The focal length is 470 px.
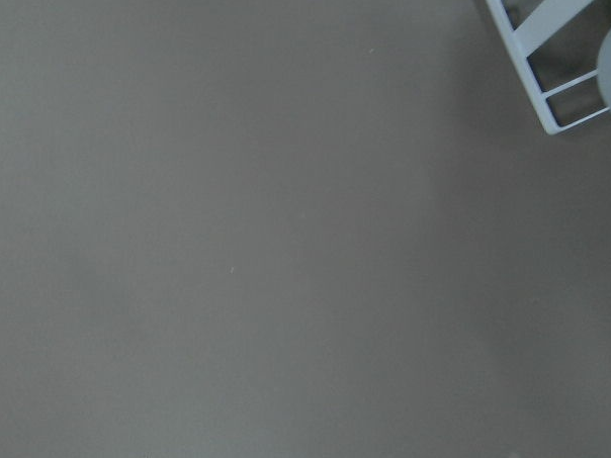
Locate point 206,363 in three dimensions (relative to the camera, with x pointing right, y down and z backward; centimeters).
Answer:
(-7.3, 9.9, -34.7)

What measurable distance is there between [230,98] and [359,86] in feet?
0.317

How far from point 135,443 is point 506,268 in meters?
0.301

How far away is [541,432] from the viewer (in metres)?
0.335

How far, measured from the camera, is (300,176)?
34.8 cm

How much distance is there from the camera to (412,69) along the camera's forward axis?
1.136 feet

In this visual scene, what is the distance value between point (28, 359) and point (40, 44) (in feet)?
0.783

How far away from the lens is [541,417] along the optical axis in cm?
33.6

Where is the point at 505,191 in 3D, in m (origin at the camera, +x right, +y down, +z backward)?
(0.145, -0.027, -0.341)

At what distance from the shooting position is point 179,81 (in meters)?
0.353

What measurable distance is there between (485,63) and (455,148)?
0.066 meters

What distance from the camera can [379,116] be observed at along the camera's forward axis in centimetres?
34.6

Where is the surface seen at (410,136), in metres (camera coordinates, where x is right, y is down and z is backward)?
(0.077, -0.068, -0.345)

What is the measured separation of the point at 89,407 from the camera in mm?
350

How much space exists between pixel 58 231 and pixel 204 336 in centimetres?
13.6

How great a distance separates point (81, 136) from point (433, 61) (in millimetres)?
269

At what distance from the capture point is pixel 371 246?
1.129ft

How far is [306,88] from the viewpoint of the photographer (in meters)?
0.349
